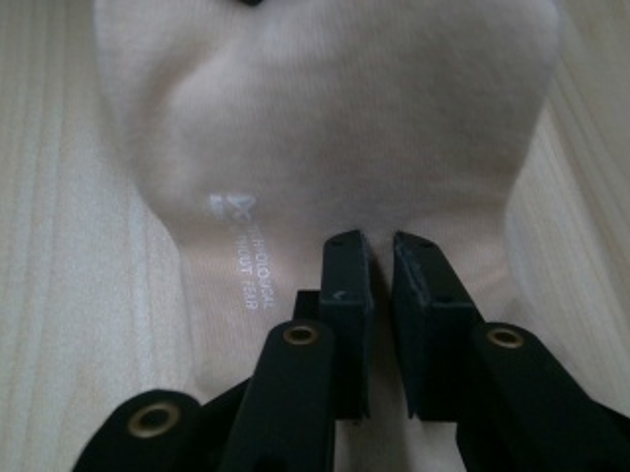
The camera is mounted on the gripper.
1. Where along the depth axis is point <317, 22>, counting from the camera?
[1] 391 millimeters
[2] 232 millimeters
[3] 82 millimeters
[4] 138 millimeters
[3]
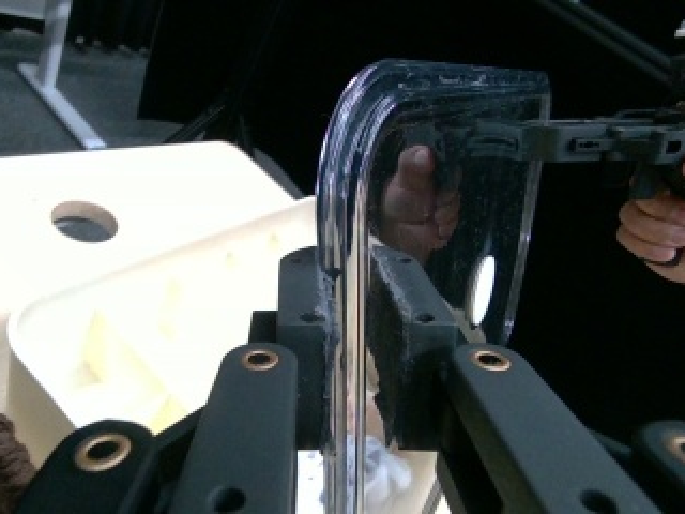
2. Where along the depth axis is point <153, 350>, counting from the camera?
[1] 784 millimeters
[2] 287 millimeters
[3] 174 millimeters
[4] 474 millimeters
[2]
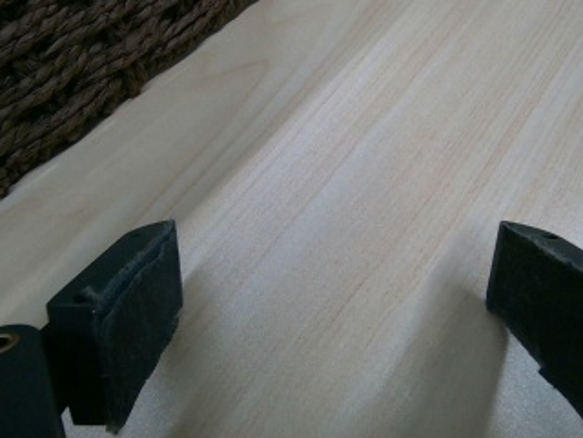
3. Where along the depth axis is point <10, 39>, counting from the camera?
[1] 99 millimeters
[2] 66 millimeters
[1]
